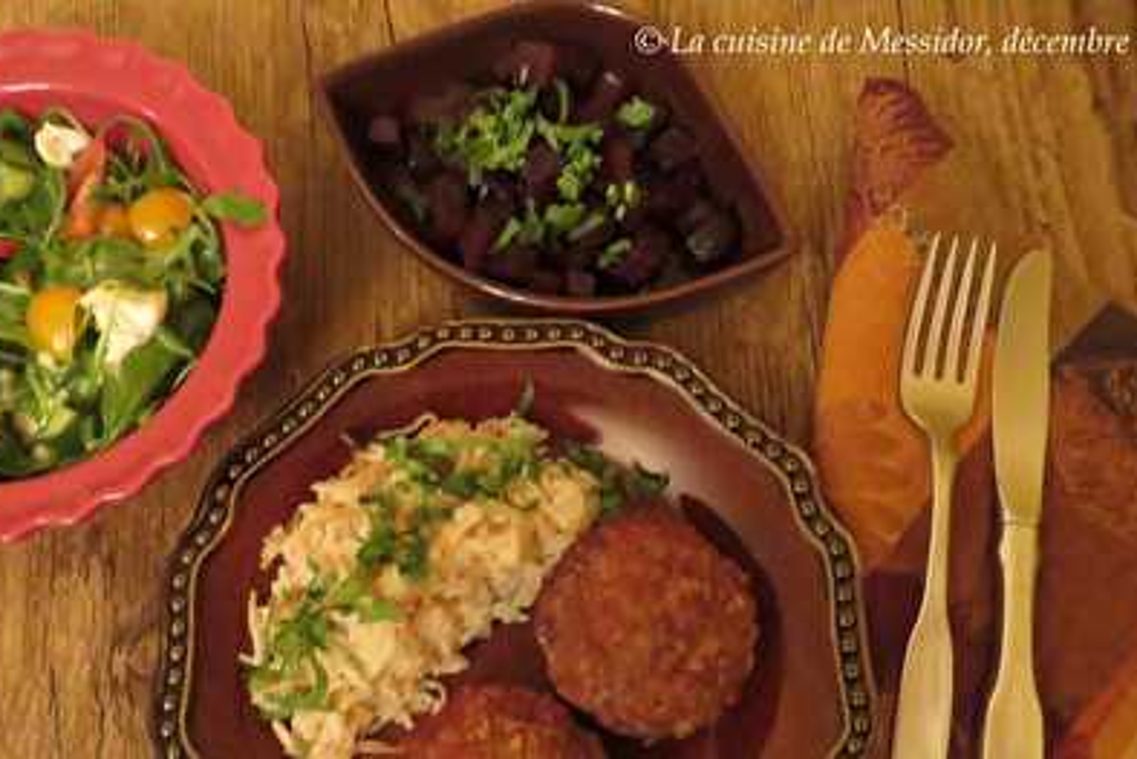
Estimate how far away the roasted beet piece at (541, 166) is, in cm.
65.6
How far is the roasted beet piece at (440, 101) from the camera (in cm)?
67.0
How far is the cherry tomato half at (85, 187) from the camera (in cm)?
63.0
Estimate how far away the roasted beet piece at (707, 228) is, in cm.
65.4
